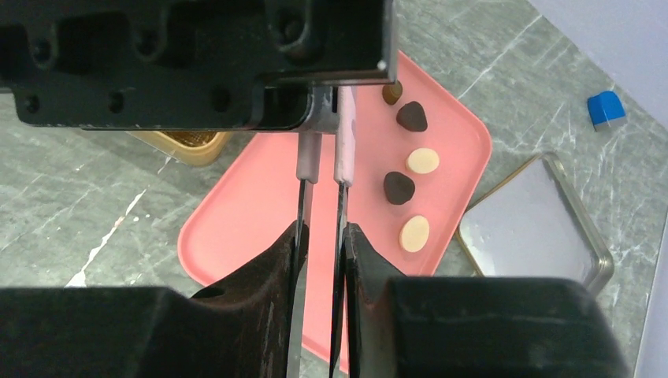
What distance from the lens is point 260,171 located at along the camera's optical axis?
315 millimetres

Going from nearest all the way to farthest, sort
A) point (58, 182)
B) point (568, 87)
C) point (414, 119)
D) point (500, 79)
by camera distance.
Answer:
point (58, 182) → point (414, 119) → point (500, 79) → point (568, 87)

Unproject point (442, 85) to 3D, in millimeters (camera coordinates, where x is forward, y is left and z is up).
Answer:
(406, -122, 121)

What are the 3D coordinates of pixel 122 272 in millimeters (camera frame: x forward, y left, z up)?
(269, 173, -67)

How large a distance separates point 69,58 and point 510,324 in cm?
6.9

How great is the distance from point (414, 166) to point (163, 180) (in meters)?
0.237

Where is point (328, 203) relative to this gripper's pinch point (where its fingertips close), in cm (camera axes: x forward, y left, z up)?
(18.3, 0.6, 0.3)

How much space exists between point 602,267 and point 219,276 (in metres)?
0.472

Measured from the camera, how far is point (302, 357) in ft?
0.993

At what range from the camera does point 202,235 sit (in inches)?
11.39

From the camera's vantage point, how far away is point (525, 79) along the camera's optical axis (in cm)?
45.5

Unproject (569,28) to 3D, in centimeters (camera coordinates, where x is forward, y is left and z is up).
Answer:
(49.1, -33.3, 23.1)

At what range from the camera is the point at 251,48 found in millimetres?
45

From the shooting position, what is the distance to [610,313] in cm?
43.8

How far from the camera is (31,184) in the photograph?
0.258 meters

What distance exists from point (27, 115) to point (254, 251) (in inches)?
9.86

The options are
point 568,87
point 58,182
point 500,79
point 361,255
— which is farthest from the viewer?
point 568,87

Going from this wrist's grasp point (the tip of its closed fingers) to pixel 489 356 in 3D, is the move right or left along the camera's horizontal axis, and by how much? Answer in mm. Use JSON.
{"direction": "right", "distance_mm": 19}

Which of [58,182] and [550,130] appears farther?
[550,130]

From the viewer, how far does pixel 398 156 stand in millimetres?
366

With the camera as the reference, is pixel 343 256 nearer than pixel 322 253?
Yes

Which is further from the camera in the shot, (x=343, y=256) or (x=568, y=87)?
(x=568, y=87)

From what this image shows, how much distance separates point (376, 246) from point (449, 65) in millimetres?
240

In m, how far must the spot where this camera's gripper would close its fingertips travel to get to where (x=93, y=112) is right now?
0.104

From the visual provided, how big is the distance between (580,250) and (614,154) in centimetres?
16.5

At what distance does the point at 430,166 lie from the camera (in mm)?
360

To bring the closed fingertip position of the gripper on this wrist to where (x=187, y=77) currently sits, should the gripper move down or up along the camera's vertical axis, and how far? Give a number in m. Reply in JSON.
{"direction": "up", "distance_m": 0.035}
